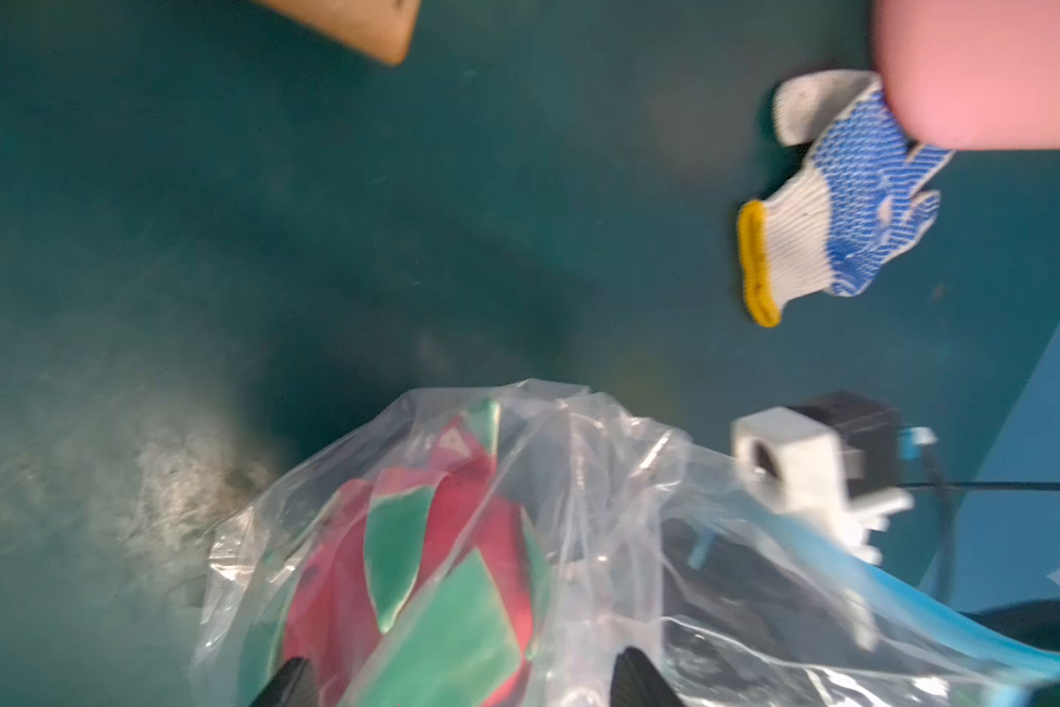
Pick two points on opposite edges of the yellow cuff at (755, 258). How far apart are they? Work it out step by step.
Actual span ≈ 7.5 cm
Edges: (747, 203), (765, 326)
Span in pixels = √((765 − 747)² + (326 − 203)²) = 124 px
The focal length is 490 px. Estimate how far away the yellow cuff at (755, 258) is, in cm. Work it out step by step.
Depth = focal length × actual span / span in pixels = 490 × 7.5 / 124 = 29.6 cm
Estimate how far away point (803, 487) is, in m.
0.180
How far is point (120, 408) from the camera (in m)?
0.172
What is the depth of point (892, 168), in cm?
27.6
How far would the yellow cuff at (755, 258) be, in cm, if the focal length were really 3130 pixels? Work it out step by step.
Depth = focal length × actual span / span in pixels = 3130 × 7.5 / 124 = 189.3 cm
